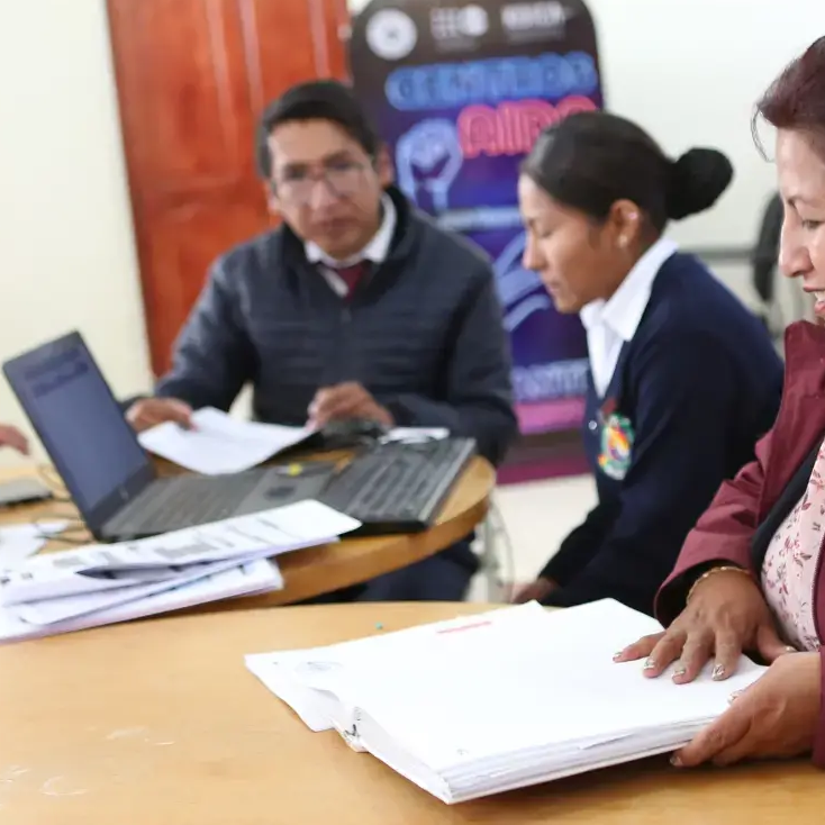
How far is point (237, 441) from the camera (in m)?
2.443
